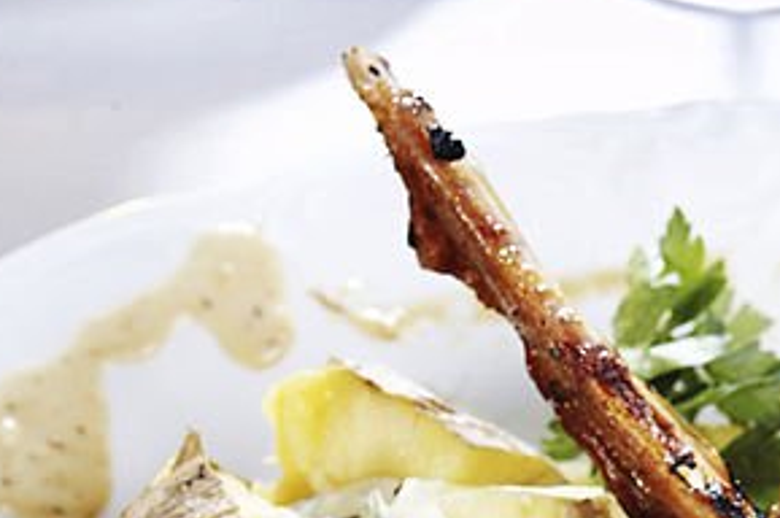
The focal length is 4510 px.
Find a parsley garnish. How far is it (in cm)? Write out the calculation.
Pixel: (708, 360)
Endpoints: (643, 249), (778, 492)
Span in pixels = √((778 − 643)² + (492 − 249)²) = 278 px
Physical span ≈ 4.1 cm
Depth = focal length × physical span ÷ span in pixels = 4510 × 4.1 ÷ 278 = 66.5 cm
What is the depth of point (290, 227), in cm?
68.3
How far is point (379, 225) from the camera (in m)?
0.69
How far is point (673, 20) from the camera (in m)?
0.79
